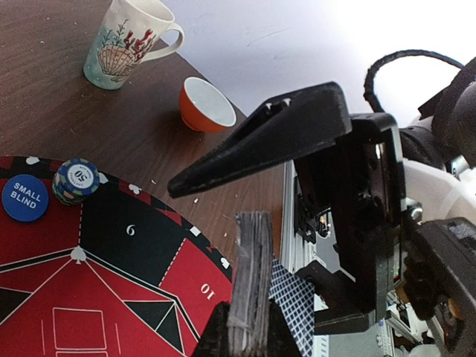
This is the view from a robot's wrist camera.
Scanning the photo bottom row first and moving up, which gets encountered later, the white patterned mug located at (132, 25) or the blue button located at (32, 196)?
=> the white patterned mug
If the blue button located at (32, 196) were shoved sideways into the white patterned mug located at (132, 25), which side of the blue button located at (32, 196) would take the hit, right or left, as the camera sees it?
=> right
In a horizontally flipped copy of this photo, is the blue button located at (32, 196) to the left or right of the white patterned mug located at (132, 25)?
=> right
